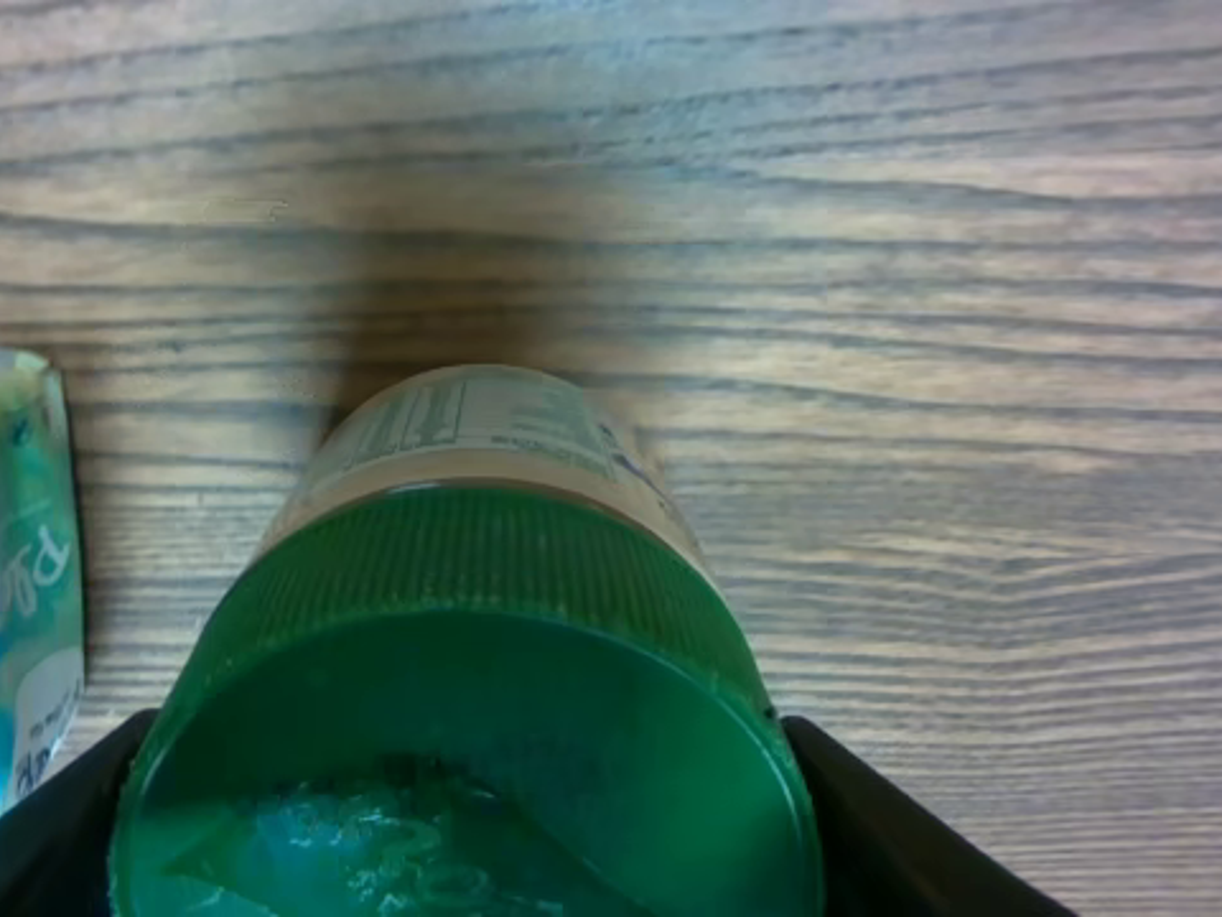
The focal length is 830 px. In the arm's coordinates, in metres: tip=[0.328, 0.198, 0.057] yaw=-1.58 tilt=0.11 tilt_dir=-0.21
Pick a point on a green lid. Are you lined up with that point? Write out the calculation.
Green lid: at (469, 640)
Going straight down, the gripper lands at: (487, 533)
Gap right in the picture ≈ -0.002 m
Gap up in the picture ≈ 0.027 m (as if seen from straight overhead; perspective puts the point's pixel below the landing spot)
Picture right, in the arm's axes = (cos(yaw), sin(yaw)) = (cos(-1.58), sin(-1.58)) = (-0.009, -1.000)
Picture up, in the arm's axes = (-sin(yaw), cos(yaw)) = (1.000, -0.009)
Move = gap right × picture right + gap up × picture up = -0.002 × (-0.009, -1.000) + 0.027 × (1.000, -0.009) = (0.027, 0.002) m
New position = tip + move = (0.328, 0.198) + (0.027, 0.002) = (0.355, 0.200) m
Distance to move = √(0.027² + 0.002²) = 0.027 m
Lined up (within 0.02 m)? 0.027 ≥ 0.02, so no
